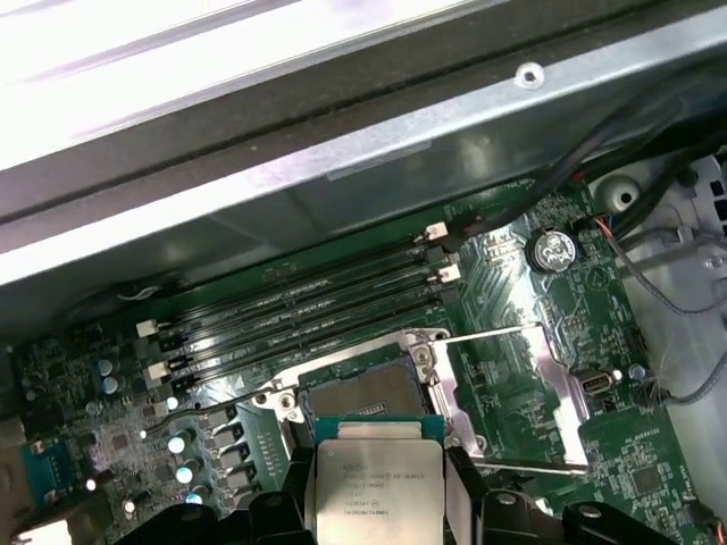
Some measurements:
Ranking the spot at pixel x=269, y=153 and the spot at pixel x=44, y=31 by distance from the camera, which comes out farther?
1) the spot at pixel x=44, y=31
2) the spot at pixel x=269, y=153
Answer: 1) the spot at pixel x=44, y=31
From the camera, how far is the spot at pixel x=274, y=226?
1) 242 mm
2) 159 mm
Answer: 2) 159 mm
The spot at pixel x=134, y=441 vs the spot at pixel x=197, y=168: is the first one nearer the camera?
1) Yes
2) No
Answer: 2) No
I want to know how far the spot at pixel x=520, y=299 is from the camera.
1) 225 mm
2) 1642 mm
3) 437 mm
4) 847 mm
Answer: 1) 225 mm
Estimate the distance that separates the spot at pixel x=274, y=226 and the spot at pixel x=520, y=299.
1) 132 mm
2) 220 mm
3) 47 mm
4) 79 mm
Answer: 1) 132 mm
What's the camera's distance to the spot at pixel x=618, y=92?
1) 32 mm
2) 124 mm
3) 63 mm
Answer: 2) 124 mm
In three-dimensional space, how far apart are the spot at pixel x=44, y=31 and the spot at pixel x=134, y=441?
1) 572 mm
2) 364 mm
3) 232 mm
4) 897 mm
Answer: 3) 232 mm
